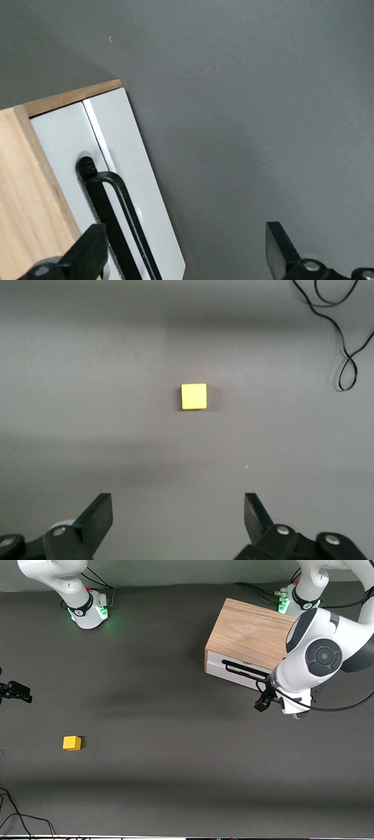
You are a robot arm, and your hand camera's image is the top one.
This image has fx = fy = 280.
What's the depth of the handle at [119, 233] in this frame?
a: 0.21m
b: 0.31m
b: 0.31m
How far from the spot at pixel [74, 134] is the handle at [119, 233]?
a: 0.17m
b: 0.24m
c: 0.12m
c: 0.12m
Along the viewing direction, how far away is the spot at pixel [275, 255]?
a: 0.25m
b: 0.13m
c: 0.35m
d: 0.18m
b: 0.13m
Tell me the depth offset from the spot at pixel [74, 134] to the spot at pixel [169, 34].
a: 0.20m
b: 0.10m
b: 0.10m
